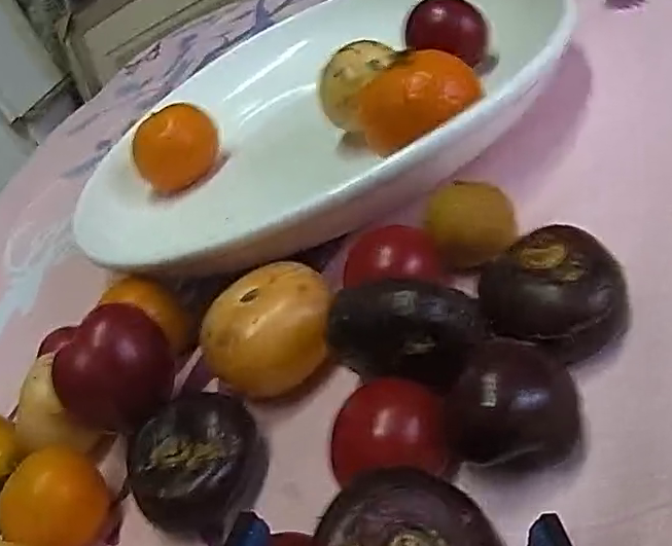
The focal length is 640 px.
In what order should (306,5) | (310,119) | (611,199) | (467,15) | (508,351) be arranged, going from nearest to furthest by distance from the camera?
(508,351), (611,199), (467,15), (310,119), (306,5)

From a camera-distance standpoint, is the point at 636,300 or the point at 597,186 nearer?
the point at 636,300

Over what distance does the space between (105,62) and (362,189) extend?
4.893 feet

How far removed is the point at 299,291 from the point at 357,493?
0.079 m

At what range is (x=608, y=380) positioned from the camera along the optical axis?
0.142m

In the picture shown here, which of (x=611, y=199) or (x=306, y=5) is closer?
(x=611, y=199)

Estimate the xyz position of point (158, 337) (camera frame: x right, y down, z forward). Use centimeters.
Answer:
(-5.7, 1.9, 19.6)

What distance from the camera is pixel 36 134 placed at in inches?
58.35

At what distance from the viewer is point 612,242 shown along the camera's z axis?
6.93 inches

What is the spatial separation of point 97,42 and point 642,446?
5.256 feet

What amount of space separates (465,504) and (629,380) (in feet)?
0.183

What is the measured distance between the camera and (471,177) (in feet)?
0.750

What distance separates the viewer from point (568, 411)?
0.127 metres

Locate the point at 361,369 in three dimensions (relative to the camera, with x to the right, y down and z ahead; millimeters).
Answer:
(6, 24, 158)

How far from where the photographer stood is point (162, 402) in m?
0.195

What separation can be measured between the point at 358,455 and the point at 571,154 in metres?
0.141

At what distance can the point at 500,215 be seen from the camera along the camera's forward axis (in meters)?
0.185

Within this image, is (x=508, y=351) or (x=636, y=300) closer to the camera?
(x=508, y=351)

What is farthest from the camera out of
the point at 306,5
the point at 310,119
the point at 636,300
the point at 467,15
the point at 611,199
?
the point at 306,5

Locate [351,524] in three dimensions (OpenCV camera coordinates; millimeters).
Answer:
(2, 47, 111)

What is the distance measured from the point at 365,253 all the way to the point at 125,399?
86mm

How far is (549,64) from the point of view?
205 millimetres

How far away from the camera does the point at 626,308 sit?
0.149 metres
